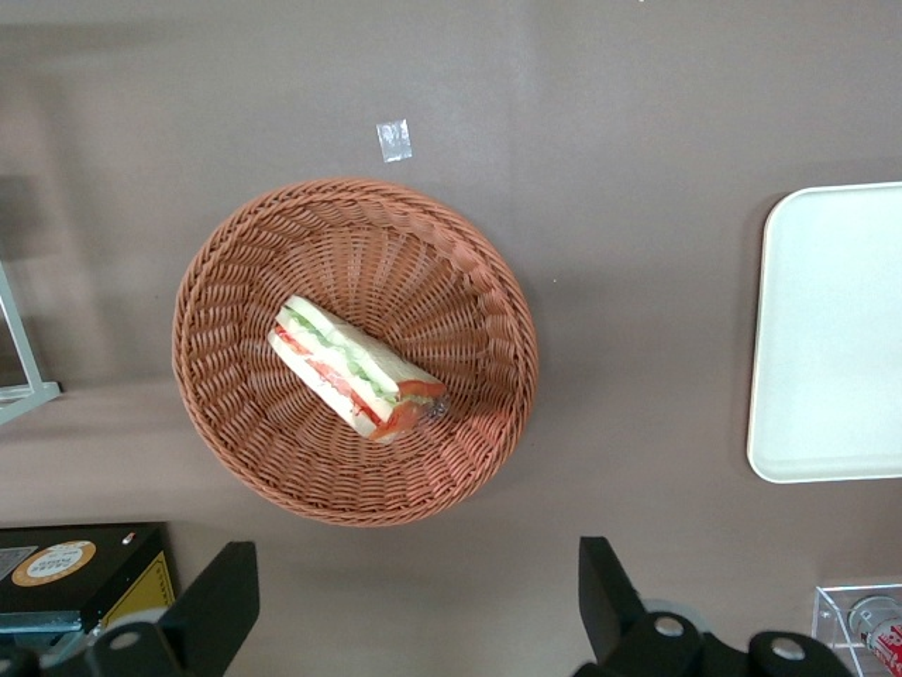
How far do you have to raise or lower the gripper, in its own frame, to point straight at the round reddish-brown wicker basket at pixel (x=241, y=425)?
down 7.1 centimetres
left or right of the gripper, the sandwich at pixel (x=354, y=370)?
left
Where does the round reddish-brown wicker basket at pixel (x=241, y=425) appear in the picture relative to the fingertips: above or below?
above
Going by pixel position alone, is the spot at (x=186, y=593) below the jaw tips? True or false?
true
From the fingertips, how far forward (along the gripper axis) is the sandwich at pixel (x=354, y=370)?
23.7 centimetres
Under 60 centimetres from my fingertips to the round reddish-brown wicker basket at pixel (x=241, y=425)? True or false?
true
